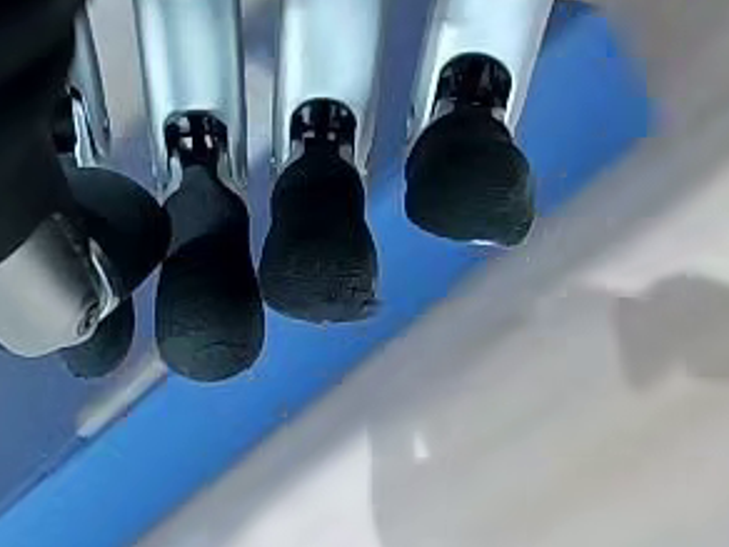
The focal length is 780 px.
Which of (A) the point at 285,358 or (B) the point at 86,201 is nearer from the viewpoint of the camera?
(B) the point at 86,201

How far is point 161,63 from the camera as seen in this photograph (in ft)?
0.409

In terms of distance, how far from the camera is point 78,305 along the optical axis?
3.87 inches

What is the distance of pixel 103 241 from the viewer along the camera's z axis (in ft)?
0.354

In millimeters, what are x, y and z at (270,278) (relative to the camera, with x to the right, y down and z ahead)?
(-14, 1, 119)

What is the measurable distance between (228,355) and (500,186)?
49 millimetres

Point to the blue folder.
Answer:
[161, 510]

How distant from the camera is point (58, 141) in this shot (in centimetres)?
11.9

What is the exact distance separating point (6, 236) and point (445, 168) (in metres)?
0.074

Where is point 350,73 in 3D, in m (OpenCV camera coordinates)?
(-0.003, -0.032, 0.133)

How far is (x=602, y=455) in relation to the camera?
9.27 inches

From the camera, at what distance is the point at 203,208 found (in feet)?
0.425

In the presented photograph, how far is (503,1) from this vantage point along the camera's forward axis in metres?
0.128

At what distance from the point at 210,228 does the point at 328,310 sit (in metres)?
0.024

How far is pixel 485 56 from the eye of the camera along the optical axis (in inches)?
5.28

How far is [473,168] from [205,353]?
50 millimetres
